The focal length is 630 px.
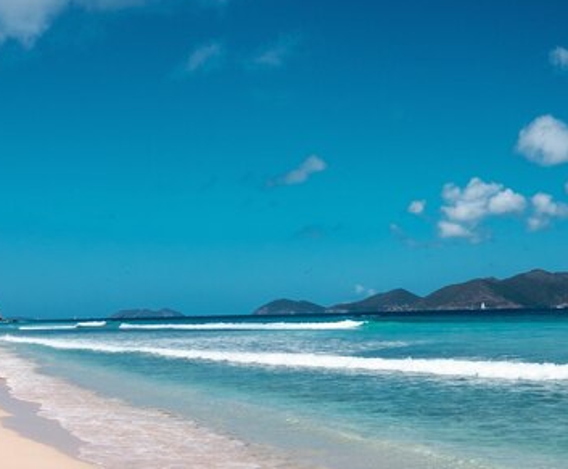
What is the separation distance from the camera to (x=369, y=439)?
397 inches

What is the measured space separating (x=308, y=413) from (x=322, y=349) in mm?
21373

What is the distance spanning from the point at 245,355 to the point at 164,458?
66.3 ft

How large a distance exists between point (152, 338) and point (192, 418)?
4252cm

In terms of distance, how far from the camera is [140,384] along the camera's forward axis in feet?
59.9

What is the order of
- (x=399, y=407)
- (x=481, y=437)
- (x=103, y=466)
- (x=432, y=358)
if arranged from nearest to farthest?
(x=103, y=466), (x=481, y=437), (x=399, y=407), (x=432, y=358)

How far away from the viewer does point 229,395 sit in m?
15.5

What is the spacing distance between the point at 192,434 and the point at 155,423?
1.40 meters

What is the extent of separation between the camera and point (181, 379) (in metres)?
19.5

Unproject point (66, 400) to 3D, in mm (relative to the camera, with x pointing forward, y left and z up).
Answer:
(14598, 5278, -4058)

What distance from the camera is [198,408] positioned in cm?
1339

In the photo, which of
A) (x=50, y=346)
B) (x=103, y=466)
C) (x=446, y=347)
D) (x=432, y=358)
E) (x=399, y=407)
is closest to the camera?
(x=103, y=466)

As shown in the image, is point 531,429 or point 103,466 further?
point 531,429

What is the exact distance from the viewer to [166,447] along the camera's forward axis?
9399 millimetres

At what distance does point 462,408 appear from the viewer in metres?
13.5

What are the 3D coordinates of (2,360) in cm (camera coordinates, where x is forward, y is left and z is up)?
(2846, 1346, -603)

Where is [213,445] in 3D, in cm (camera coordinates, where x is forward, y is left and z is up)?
(958, 110, -331)

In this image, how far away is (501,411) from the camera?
42.9 feet

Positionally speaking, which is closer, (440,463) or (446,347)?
(440,463)

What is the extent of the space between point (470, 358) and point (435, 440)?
1608 centimetres

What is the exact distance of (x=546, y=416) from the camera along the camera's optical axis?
40.9 feet

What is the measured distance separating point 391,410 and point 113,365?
1550 centimetres

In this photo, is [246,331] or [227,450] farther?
[246,331]
